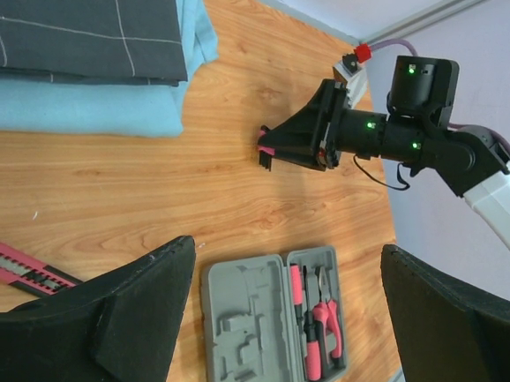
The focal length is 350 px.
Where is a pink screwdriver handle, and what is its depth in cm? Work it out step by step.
Pixel: (312, 347)
Edge pixels: (313, 341), (313, 380)
Apparent size = 380 - 341 = 39 px
Real size ≈ 5.4 cm
Distance = focal length · real size / apparent size = 350 · 5.4 / 39 = 48.5 cm
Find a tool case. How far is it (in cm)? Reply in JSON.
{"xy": [256, 340], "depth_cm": 41.8}
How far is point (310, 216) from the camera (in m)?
0.565
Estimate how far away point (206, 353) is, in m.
0.385
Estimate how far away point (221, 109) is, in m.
0.451
